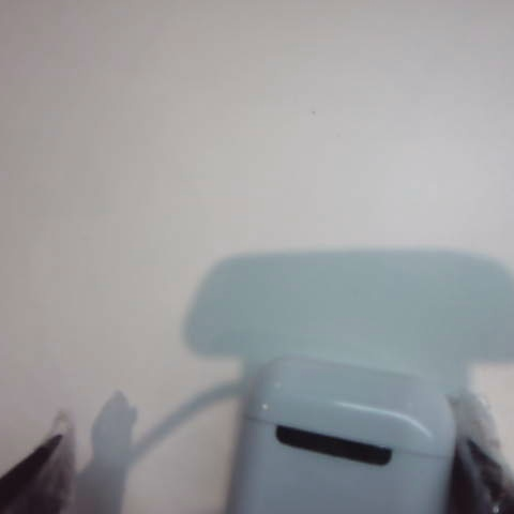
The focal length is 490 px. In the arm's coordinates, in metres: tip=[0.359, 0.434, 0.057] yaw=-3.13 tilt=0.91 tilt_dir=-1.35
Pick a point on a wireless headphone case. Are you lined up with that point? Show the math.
Wireless headphone case: at (344, 444)
Spot straight below the gripper: (260, 444)
Gap right in the picture ≈ 0.017 m
Gap up in the picture ≈ 0.001 m
Picture right, in the arm's axes = (cos(yaw), sin(yaw)) = (cos(-3.13), sin(-3.13)) = (-1.000, -0.012)
Picture up, in the arm's axes = (-sin(yaw), cos(yaw)) = (0.012, -1.000)
Move = gap right · picture right + gap up · picture up = 0.017 · (-1.000, -0.012) + 0.001 · (0.012, -1.000) = (-0.017, -0.001) m
Target = tip + move = (0.359, 0.434) + (-0.017, -0.001) = (0.342, 0.433) m
Distance to move = √((-0.017)² + (-0.001)²) = 0.017 m
Lined up (within 0.02 m)? 0.017 < 0.02, so yes
